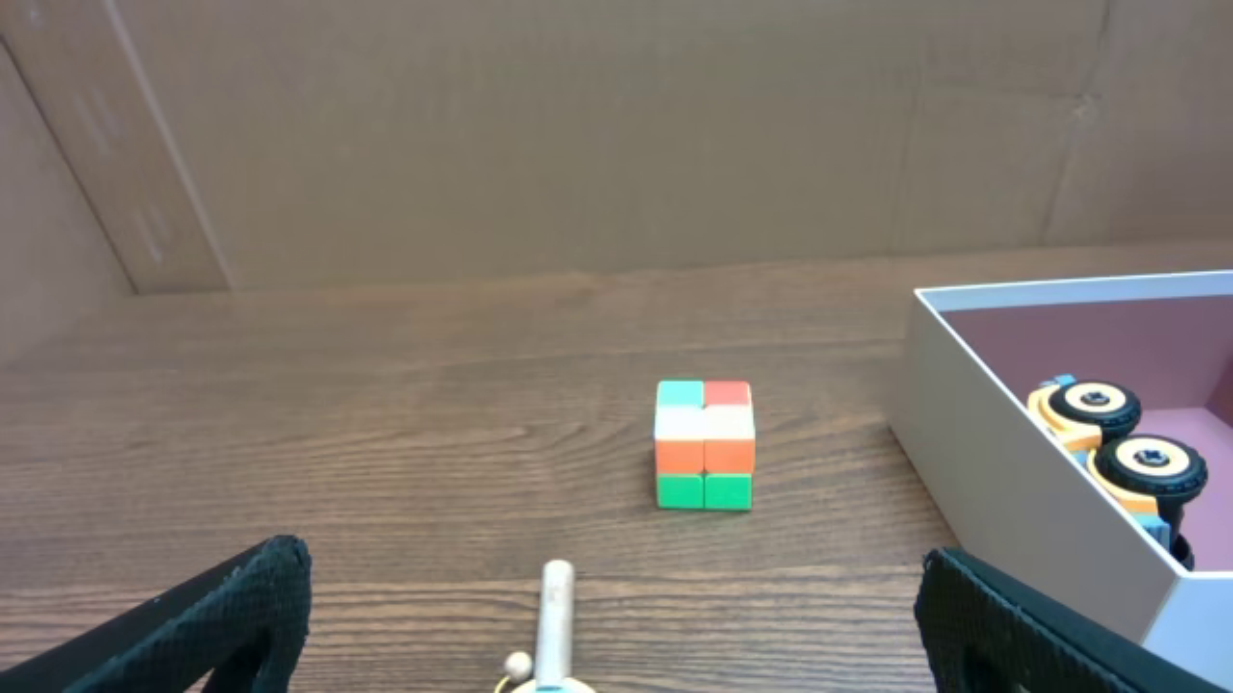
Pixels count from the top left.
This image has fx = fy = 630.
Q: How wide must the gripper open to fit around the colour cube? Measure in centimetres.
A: 4.8
